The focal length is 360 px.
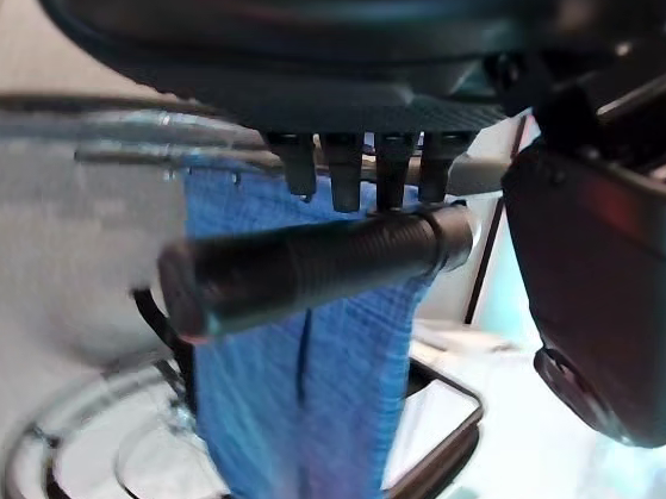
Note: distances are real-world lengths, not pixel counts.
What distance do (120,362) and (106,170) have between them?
0.392m

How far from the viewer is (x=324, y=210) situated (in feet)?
0.762

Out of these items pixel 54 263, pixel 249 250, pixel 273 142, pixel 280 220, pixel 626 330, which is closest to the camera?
pixel 626 330

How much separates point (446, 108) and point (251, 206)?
0.836 ft

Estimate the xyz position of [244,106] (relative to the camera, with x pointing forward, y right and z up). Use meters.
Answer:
(0.066, -0.015, 0.025)

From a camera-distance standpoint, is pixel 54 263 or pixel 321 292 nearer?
pixel 321 292

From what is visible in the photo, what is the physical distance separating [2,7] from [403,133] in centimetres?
75.2

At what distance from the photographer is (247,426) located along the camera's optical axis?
1.339ft

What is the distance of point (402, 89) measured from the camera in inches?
2.18

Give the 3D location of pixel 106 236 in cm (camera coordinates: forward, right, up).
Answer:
(74.0, -43.1, 2.5)

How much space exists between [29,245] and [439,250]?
77.1cm

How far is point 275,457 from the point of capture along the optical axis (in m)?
0.370

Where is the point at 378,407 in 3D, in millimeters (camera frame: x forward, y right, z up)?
(242, 32, -108)

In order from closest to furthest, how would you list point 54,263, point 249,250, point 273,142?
1. point 249,250
2. point 273,142
3. point 54,263

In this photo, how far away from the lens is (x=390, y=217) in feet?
0.348

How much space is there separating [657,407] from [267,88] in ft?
0.276

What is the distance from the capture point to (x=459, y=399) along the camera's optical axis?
0.601 metres

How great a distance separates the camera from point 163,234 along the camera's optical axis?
81.5 cm

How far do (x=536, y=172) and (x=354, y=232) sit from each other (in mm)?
46

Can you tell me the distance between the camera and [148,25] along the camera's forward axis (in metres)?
0.047

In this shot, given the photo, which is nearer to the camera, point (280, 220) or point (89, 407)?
point (280, 220)

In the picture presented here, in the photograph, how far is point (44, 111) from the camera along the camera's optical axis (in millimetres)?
329
